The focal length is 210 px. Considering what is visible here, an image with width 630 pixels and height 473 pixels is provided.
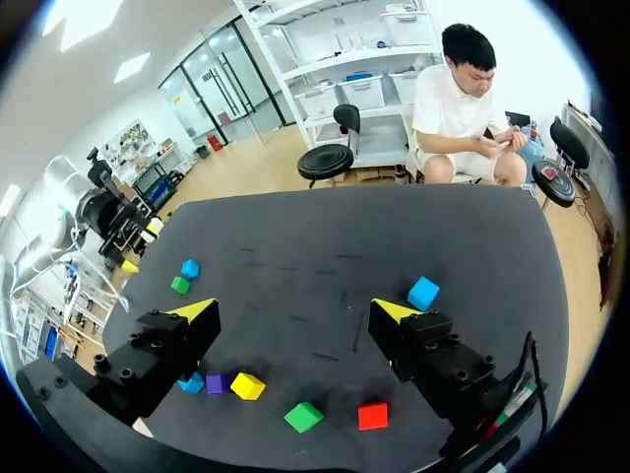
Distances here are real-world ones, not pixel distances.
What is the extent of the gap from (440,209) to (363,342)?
26.1 centimetres

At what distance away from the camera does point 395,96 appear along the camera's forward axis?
3.941 feet

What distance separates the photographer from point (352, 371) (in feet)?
0.679

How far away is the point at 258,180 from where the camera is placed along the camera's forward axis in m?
2.324

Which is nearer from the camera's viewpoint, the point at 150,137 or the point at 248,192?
the point at 248,192

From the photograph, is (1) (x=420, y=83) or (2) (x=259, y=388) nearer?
(2) (x=259, y=388)

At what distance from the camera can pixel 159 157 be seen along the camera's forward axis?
357.2 cm

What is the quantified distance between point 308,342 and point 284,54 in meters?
1.992

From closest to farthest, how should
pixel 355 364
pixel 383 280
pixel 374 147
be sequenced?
pixel 355 364 → pixel 383 280 → pixel 374 147

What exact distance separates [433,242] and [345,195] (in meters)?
0.213

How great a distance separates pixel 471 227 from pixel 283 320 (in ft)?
1.126

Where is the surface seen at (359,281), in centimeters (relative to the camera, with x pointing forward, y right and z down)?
(29.2, 8.6, 7.7)

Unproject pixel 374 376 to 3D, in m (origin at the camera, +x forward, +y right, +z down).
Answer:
(0.192, 0.088, 0.178)

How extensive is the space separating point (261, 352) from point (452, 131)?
1.005 meters

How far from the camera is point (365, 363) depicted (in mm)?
209

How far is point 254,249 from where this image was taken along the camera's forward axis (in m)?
0.424

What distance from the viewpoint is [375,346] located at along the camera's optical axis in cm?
21.9

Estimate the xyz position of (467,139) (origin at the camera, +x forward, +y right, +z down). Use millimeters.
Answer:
(615, 710, -383)

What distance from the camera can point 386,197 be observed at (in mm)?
383

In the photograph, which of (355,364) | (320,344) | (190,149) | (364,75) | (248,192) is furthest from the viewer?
(190,149)

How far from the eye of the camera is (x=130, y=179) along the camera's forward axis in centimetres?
312.4

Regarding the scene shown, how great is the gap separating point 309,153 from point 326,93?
0.472m

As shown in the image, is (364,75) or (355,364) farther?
(364,75)
